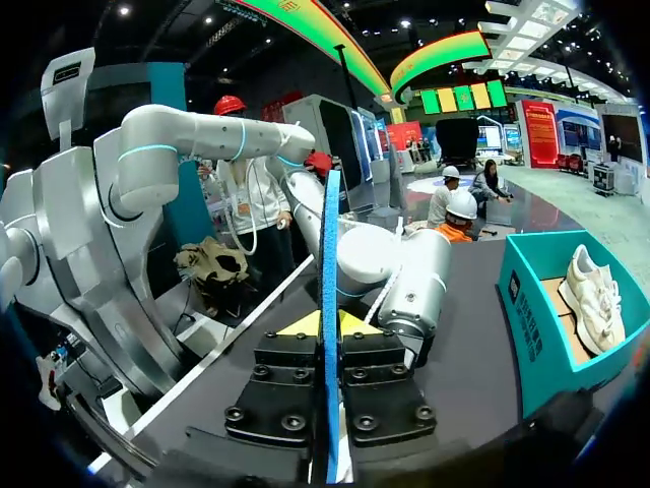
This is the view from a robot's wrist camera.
### What is the true 3D distance from the spot at pixel (294, 110) to the spot at pixel (438, 325)? No need to be exact. Reply in plain English.
Straight line: 565 cm.

### Of the two, the spot at pixel (294, 110) and the spot at pixel (213, 386), which one is farther back? Reply in plain English.
I think the spot at pixel (294, 110).

### Looking at this photo, what's the depth of the spot at pixel (417, 332)? No need to be exact. Reply in plain English.
Its depth is about 26 cm.

### The spot at pixel (459, 132) vs the spot at pixel (475, 244), which is nearer the lens? Reply in plain English.
Closer: the spot at pixel (475, 244)

### Distance of the spot at pixel (462, 137) from the lens? No need to be exact. Reply in plain English.
Roughly 475 cm from the viewpoint.

### Tell me the distance between the spot at pixel (459, 132) and the spot at pixel (417, 332). No need to be exact. Reply in plain English.
Just about 640 cm.

### From this vantage point, how far off is the spot at pixel (438, 325)? No need to be exact. Reply in plain English.
Depth: 38 cm.

